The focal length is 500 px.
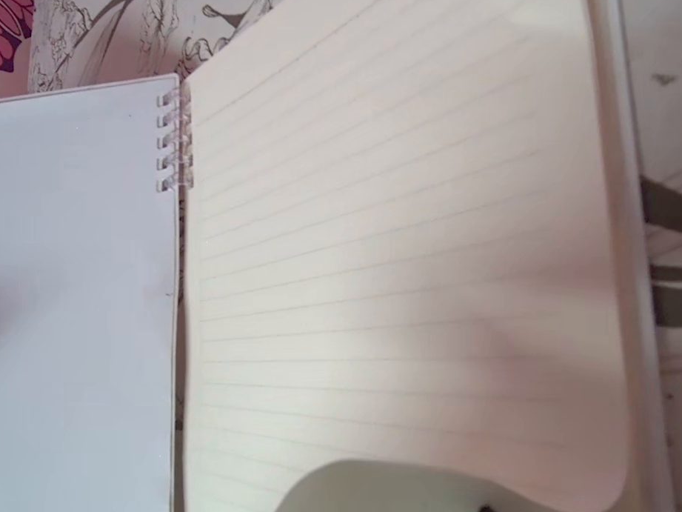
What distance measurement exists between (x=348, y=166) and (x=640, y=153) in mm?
78

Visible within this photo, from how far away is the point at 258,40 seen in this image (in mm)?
195

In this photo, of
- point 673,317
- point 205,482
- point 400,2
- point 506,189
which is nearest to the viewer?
point 673,317

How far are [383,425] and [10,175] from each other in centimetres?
21.6

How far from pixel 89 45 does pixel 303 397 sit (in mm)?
345

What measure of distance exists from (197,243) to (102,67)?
20.4 centimetres

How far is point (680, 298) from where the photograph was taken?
0.092m

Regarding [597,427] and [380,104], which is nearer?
[597,427]

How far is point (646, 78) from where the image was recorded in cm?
9.9

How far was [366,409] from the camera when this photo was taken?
14.2 centimetres

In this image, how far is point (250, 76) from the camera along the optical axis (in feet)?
0.647

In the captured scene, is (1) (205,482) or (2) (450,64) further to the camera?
(1) (205,482)

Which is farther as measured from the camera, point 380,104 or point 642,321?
point 380,104

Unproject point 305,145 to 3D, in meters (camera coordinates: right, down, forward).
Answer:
(-0.012, -0.034, 0.169)

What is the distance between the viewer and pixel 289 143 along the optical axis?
17.5 centimetres

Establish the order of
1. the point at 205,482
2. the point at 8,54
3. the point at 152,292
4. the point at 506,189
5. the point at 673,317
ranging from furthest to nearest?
1. the point at 8,54
2. the point at 152,292
3. the point at 205,482
4. the point at 506,189
5. the point at 673,317

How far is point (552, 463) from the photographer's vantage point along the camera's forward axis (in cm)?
10.6

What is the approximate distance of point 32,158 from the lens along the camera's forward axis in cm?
24.1

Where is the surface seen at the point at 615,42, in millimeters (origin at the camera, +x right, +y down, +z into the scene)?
(56, -40, 103)

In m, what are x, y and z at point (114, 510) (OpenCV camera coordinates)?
(-0.100, 0.104, 0.214)

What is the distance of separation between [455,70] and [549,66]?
0.079 ft

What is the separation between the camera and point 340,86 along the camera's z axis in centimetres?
15.8
